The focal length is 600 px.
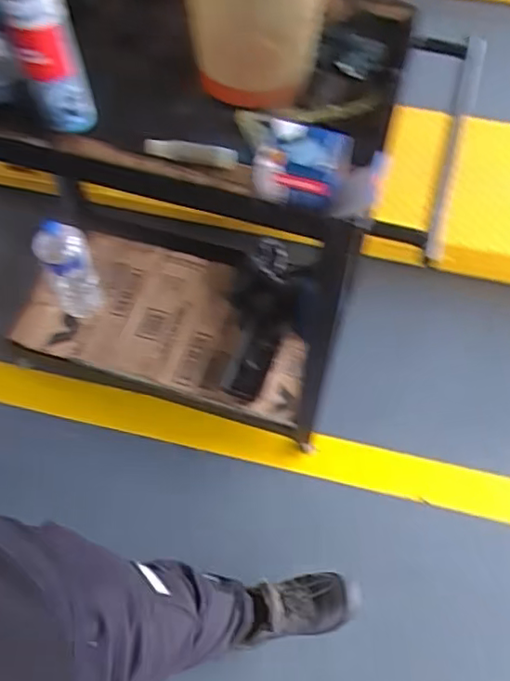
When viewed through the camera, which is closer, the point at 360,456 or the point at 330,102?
the point at 330,102

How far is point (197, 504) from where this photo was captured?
144.7 cm

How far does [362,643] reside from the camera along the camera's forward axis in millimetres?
1323

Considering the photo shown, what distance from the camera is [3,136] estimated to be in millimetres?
790

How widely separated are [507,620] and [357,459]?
0.44 meters

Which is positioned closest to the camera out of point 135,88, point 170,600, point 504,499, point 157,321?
point 170,600

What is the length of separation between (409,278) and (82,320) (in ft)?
2.93

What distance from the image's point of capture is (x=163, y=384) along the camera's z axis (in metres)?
1.45

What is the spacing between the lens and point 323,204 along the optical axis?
0.72 m

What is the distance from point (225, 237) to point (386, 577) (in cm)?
91.2

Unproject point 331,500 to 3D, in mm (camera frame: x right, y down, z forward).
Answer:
(175, 366, 1408)

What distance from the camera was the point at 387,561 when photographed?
1.37m

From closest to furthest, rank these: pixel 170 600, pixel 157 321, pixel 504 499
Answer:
pixel 170 600, pixel 504 499, pixel 157 321

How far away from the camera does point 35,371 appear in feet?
5.27

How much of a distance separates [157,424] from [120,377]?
146mm

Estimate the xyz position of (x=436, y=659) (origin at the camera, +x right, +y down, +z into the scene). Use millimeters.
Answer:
(376, 661, 1289)

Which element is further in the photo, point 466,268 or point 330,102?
point 466,268

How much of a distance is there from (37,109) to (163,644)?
73.7cm

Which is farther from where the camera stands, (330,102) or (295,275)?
(295,275)

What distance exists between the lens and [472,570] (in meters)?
1.34

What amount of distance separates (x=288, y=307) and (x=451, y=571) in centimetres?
69.1

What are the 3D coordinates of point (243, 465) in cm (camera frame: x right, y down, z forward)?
(-2.6, 29.5, 144.3)

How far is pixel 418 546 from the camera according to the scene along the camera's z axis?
1.37m
